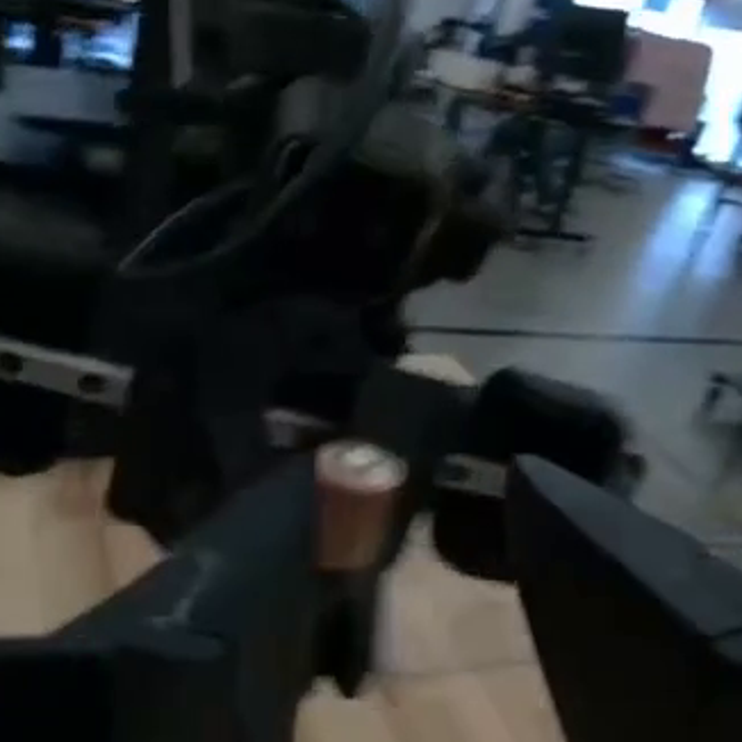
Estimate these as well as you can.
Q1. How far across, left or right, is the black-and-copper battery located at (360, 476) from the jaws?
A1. left by 0.7 centimetres

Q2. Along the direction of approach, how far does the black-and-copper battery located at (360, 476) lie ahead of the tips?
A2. 0.7 centimetres

